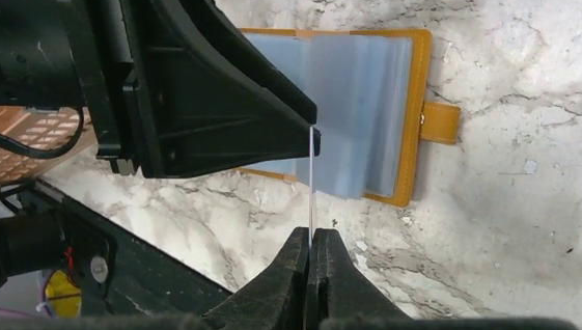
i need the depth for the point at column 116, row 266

About 478 millimetres.

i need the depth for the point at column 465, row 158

About 250 millimetres.

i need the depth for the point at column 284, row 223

About 336 millimetres.

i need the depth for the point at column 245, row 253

About 363 millimetres.

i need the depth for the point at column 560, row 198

About 220 millimetres.

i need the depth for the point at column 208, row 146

About 221 millimetres.

